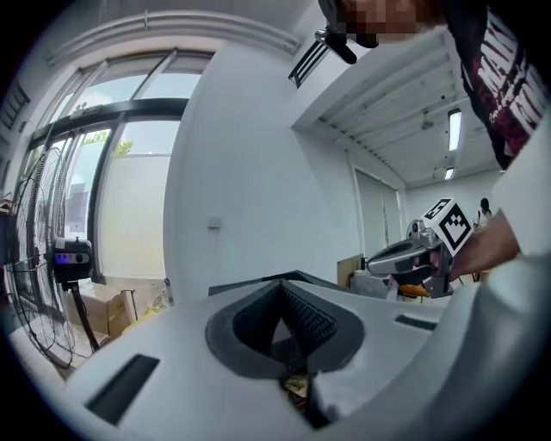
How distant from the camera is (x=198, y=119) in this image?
35.93 inches

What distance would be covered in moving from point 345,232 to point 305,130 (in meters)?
1.44

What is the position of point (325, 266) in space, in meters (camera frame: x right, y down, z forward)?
(0.540, 0.565, 1.384)

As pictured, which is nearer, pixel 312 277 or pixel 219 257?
pixel 312 277

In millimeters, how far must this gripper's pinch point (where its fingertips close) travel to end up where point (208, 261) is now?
962

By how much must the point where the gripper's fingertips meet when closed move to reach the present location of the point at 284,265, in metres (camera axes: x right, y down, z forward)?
(0.048, 0.392, 1.038)

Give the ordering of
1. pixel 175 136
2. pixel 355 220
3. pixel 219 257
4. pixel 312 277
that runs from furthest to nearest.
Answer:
pixel 355 220 > pixel 175 136 > pixel 219 257 > pixel 312 277

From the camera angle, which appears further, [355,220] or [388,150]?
[388,150]

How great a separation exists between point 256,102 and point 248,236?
4.937ft

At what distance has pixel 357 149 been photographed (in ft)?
6.41

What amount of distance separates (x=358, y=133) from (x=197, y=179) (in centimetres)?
236.5

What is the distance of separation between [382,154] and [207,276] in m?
3.60

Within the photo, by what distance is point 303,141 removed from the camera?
145.2cm

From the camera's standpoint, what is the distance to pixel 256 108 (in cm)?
120.6

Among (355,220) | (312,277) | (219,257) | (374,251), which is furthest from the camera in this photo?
(374,251)

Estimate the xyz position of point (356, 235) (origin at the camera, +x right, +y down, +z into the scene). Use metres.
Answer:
(1.154, 0.273, 1.742)

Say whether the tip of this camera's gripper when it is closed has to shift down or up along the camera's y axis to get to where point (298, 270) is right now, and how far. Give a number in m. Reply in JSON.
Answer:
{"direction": "down", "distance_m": 0.326}

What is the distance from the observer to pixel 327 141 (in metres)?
1.70

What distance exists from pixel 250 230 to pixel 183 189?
0.61 m

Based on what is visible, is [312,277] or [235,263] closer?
[312,277]

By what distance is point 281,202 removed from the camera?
1211mm

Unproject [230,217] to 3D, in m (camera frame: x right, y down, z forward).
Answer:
(-0.377, 0.003, 0.985)

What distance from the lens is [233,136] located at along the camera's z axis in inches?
41.67

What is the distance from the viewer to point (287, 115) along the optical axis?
4.599ft

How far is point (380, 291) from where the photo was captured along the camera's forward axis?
1110mm

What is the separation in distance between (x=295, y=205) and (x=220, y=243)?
769mm

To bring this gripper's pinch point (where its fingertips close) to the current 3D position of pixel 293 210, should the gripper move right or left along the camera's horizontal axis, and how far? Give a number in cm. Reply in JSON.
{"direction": "right", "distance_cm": 13.6}
